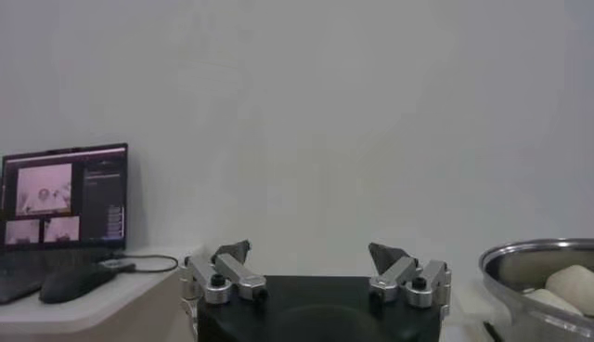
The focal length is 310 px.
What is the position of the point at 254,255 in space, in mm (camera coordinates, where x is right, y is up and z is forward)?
(-102, -193, 713)

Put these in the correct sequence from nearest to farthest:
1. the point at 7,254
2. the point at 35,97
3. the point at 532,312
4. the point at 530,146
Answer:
the point at 532,312 < the point at 530,146 < the point at 7,254 < the point at 35,97

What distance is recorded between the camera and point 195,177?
738 millimetres

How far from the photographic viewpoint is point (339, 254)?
0.684m

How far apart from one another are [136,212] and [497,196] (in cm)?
83.3

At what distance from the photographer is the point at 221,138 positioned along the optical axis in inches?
28.65

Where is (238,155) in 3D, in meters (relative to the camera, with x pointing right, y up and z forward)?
(-0.140, 0.039, 0.721)

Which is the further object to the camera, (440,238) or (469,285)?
(440,238)

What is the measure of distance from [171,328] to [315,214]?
0.462 metres

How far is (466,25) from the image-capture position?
2.125 feet

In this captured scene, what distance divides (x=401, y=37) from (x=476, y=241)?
1.529ft

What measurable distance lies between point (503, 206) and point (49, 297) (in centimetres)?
81.9

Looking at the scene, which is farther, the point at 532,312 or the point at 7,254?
the point at 7,254

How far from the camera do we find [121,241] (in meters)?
0.699

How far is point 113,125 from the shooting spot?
77.5cm

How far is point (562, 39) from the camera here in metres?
0.615

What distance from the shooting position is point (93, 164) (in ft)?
2.404
